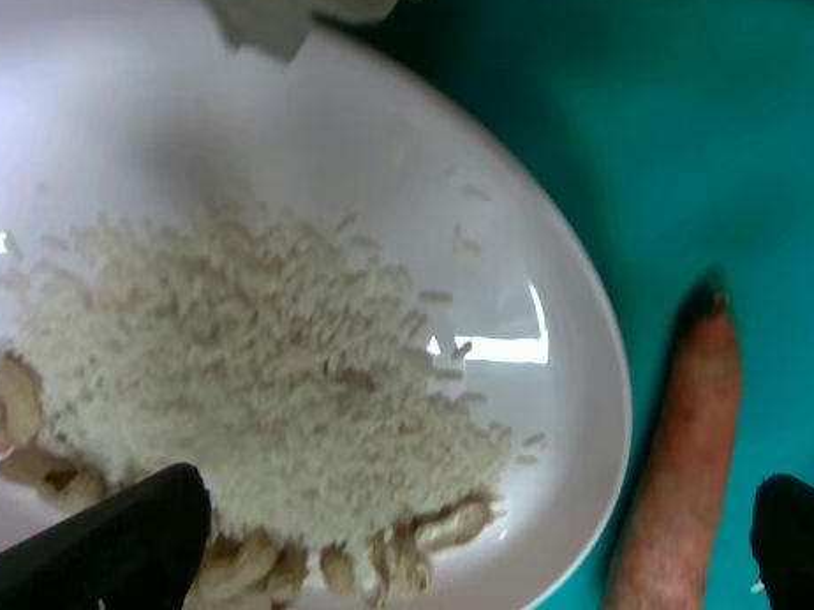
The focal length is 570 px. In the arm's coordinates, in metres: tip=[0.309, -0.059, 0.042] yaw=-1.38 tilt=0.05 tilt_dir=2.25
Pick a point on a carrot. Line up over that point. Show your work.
Carrot: pixel (663, 557)
Spot straight below the gripper: (487, 353)
Error right in the picture ≈ 0.045 m
Error up in the picture ≈ -0.050 m
Picture right, in the arm's axes = (cos(yaw), sin(yaw)) = (cos(-1.38), sin(-1.38)) = (0.190, -0.982)
Picture up, in the arm's axes = (-sin(yaw), cos(yaw)) = (0.982, 0.190)
Move = error right · picture right + error up · picture up = 0.045 · (0.190, -0.982) + (-0.050) · (0.982, 0.190) = (-0.041, -0.054) m
New position = tip + move = (0.309, -0.059) + (-0.041, -0.054) = (0.268, -0.113) m
Length of the move = √((-0.041)² + (-0.054)²) = 0.068 m
Already lined up (within 0.02 m)? 0.068 ≥ 0.02, so no
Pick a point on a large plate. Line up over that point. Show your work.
Large plate: pixel (96, 113)
Spot straight below the gripper: (487, 353)
Error right in the picture ≈ -0.077 m
Error up in the picture ≈ 0.054 m
Picture right, in the arm's axes = (cos(yaw), sin(yaw)) = (cos(-1.38), sin(-1.38)) = (0.190, -0.982)
Picture up, in the arm's axes = (-sin(yaw), cos(yaw)) = (0.982, 0.190)
Move = error right · picture right + error up · picture up = -0.077 · (0.190, -0.982) + 0.054 · (0.982, 0.190) = (0.038, 0.086) m
New position = tip + move = (0.309, -0.059) + (0.038, 0.086) = (0.347, 0.027) m
Length of the move = √(0.038² + 0.086²) = 0.094 m
Already lined up (within 0.02 m)? 0.094 ≥ 0.02, so no
